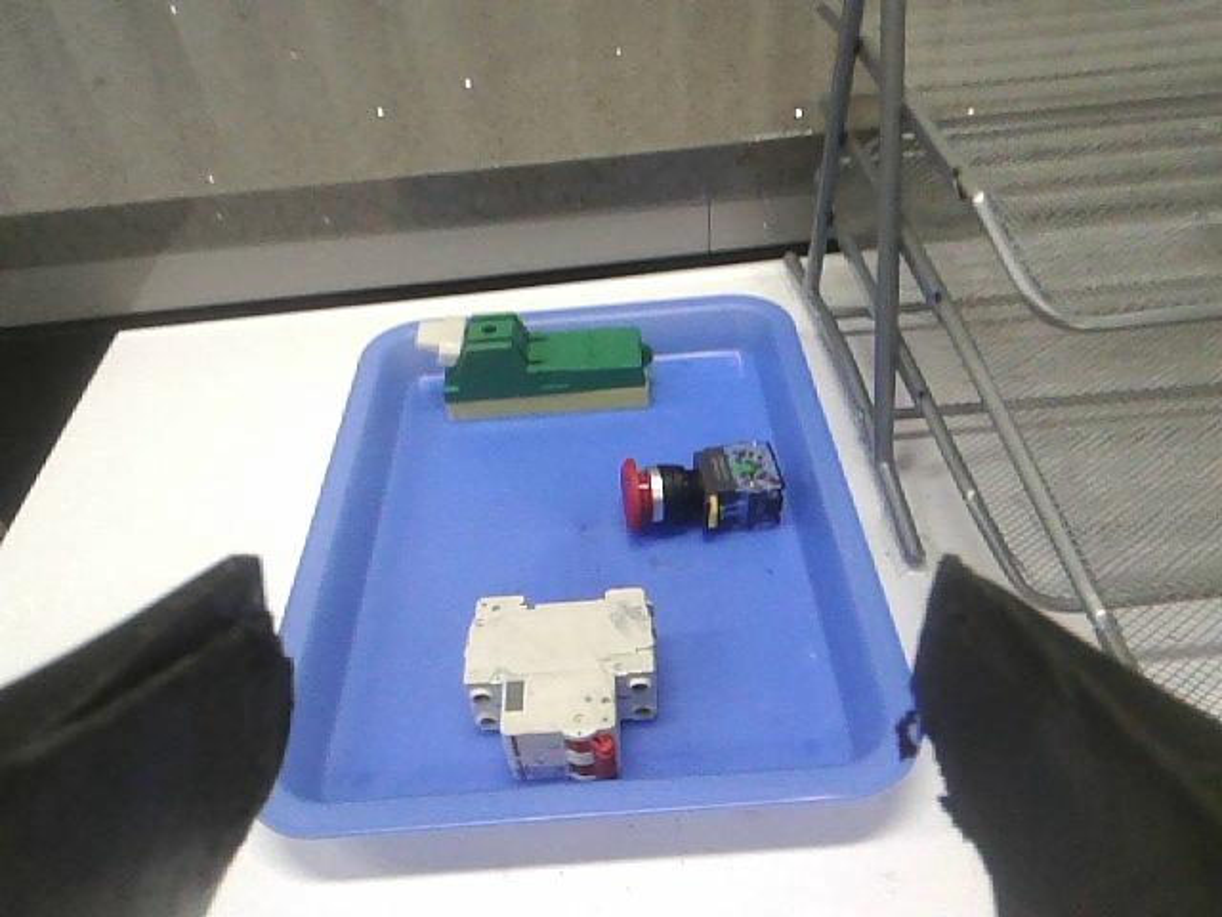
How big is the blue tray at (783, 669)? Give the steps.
Physical span ≈ 25.6 cm
Edges: (295, 583), (864, 542)
Span in pixels = √((864 − 295)² + (583 − 542)²) = 570 px
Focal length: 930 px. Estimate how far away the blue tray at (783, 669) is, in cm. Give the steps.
Distance from the camera = focal length × physical span ÷ span in pixels = 930 × 25.6 ÷ 570 = 41.8 cm
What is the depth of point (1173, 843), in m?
0.065
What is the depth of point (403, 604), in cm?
44.6
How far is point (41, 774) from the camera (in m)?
0.063
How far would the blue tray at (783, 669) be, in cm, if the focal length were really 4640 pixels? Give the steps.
Distance from the camera = focal length × physical span ÷ span in pixels = 4640 × 25.6 ÷ 570 = 208.4 cm
